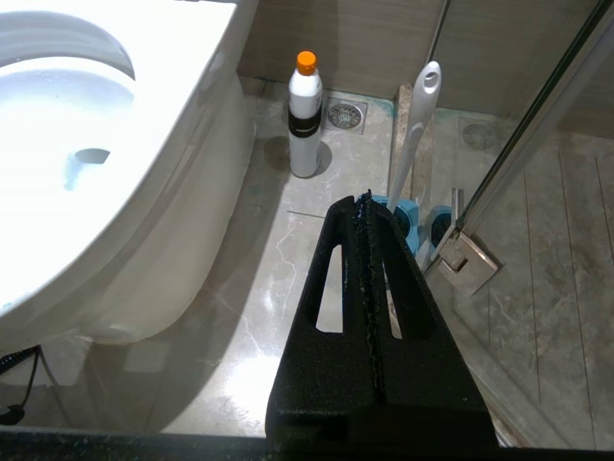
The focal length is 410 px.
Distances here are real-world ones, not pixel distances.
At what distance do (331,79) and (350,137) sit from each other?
0.482ft

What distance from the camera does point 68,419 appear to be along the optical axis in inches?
25.15

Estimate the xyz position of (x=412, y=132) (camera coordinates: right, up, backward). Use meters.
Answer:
(0.117, 0.110, -0.457)

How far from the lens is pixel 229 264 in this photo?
743mm

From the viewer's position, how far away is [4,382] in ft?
2.163

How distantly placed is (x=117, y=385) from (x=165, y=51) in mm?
512

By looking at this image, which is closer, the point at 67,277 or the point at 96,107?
the point at 67,277

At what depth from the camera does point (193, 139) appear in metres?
0.453

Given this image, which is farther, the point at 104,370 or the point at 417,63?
the point at 417,63

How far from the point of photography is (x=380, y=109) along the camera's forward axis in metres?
0.912

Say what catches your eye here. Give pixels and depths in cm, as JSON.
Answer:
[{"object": "holder", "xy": [408, 215], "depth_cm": 59.9}, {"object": "metal hinge", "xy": [468, 258], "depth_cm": 44.2}, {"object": "cleaner", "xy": [305, 115], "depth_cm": 69.2}]

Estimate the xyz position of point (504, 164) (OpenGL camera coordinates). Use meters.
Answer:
(0.171, 0.057, -0.352)

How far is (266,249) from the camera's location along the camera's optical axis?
0.756 m

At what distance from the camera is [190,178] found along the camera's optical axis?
21.15 inches

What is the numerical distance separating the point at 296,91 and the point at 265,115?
0.243 m

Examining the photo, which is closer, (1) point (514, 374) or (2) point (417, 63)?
(1) point (514, 374)

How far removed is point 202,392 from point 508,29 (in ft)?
2.664

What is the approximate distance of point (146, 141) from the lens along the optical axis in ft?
1.290
